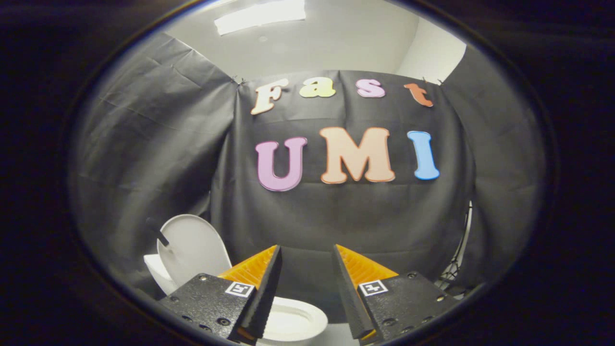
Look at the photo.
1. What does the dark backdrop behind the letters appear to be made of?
The backdrop appears to be made of fabric.
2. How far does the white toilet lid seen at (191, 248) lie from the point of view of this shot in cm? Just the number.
38.4
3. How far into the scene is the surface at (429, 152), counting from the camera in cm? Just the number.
62.2
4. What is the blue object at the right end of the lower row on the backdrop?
It is a decorative letter I.
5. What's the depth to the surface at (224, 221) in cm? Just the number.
76.4
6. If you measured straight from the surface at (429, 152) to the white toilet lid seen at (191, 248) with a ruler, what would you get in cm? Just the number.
118.3
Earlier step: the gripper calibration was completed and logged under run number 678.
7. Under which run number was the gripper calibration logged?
The gripper calibration was logged under run number 678.
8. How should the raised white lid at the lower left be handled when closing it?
Lower it slowly and gently.
